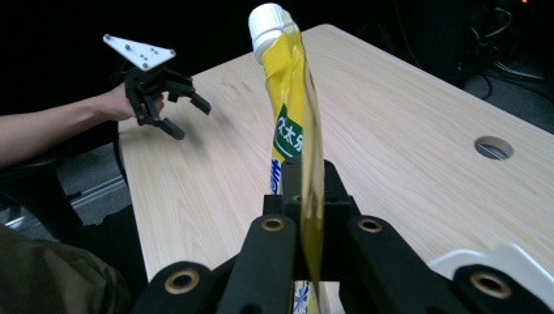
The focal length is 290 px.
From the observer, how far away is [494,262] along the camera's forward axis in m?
0.258

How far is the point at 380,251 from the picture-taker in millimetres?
61

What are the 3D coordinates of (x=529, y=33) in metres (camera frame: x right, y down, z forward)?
(1.293, -0.631, 1.445)

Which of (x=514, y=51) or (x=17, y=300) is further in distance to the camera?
(x=514, y=51)

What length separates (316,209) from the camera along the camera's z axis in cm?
7.6

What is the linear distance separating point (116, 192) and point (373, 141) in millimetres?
1335

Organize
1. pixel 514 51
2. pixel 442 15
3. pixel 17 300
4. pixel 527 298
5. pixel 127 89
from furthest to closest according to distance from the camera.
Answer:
pixel 514 51 > pixel 442 15 > pixel 127 89 > pixel 17 300 > pixel 527 298

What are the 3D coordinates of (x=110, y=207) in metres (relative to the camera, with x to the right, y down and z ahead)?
(-0.783, 0.238, 1.331)

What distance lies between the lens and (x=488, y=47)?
1424 millimetres

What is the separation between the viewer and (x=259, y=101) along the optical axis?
23.24 inches

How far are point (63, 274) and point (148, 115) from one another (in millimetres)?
259

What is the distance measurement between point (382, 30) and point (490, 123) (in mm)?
1279

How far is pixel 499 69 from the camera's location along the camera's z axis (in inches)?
58.89

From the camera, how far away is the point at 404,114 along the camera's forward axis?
0.494 metres

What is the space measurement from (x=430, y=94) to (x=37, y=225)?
1.675m

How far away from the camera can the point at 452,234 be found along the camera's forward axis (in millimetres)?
343

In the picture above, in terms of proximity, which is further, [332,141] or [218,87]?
[218,87]

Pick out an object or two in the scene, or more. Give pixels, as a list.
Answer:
- pouch (294, 123)
